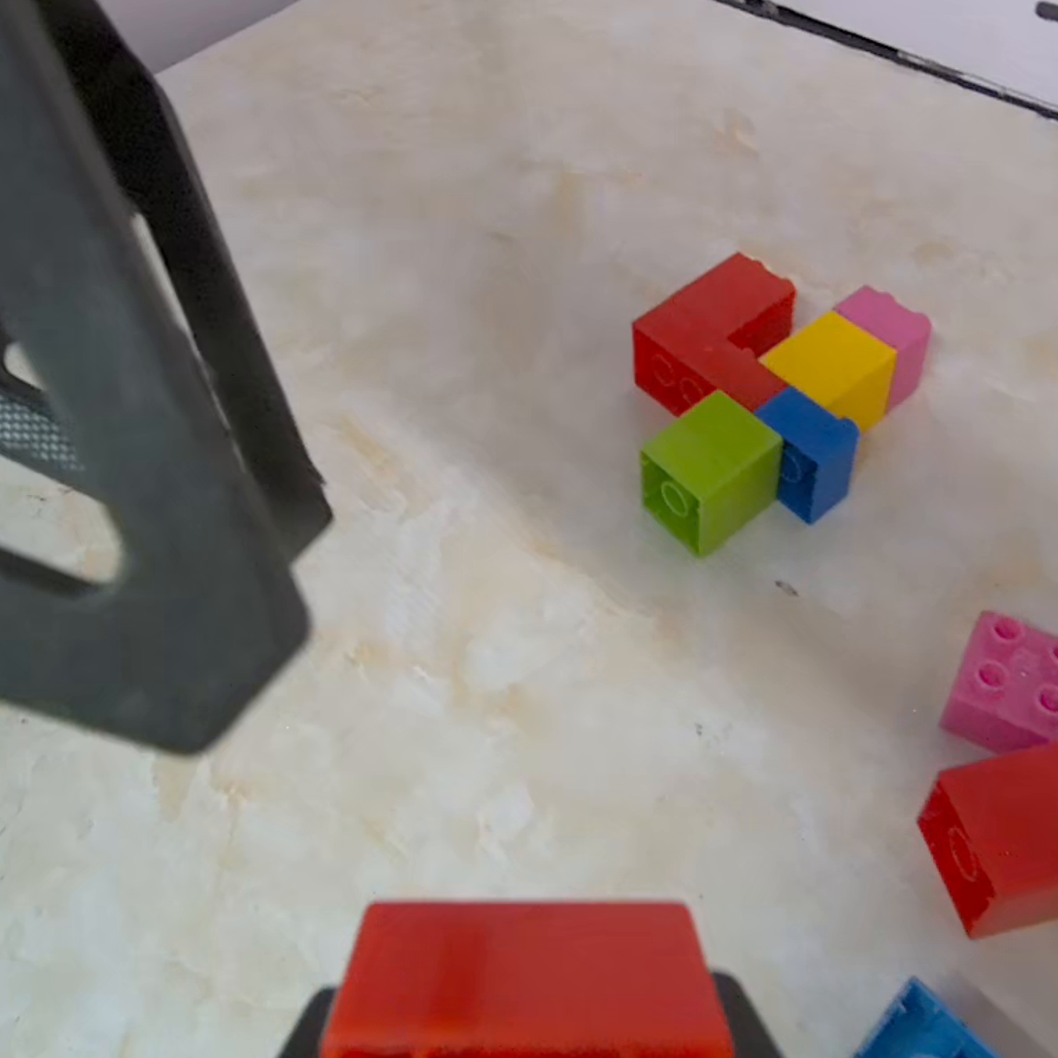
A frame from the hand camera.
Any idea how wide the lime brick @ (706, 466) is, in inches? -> 1.9 inches.
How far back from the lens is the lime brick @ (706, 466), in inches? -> 12.5 inches.
